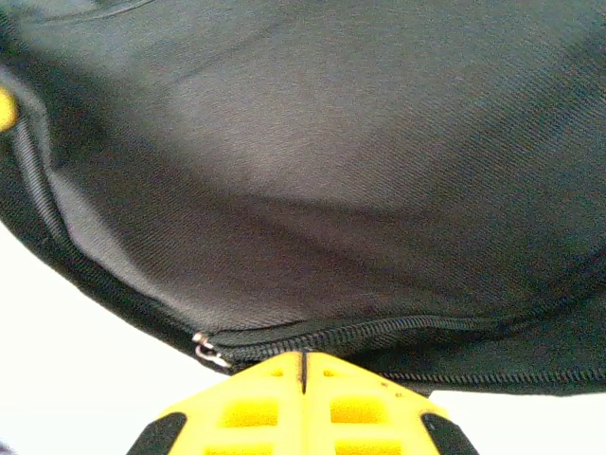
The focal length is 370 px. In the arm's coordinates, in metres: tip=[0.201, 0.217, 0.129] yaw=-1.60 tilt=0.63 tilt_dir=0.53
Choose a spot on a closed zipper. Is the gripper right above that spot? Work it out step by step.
Closed zipper: pixel (378, 328)
Spot straight below the gripper: (345, 340)
Gap right in the image ≈ 0.011 m
Gap up in the image ≈ 0.004 m
Image right, in the arm's axes = (cos(yaw), sin(yaw)) = (cos(-1.60), sin(-1.60)) = (-0.029, -1.000)
Image up, in the arm's axes = (-sin(yaw), cos(yaw)) = (1.000, -0.029)
Move = gap right · image right + gap up · image up = 0.011 · (-0.029, -1.000) + 0.004 · (1.000, -0.029) = (0.004, -0.011) m
Target = tip + move = (0.201, 0.217) + (0.004, -0.011) = (0.205, 0.206) m
Length of the move = √(0.004² + (-0.011)²) = 0.012 m
Lined up (within 0.02 m)? 0.012 < 0.02, so yes
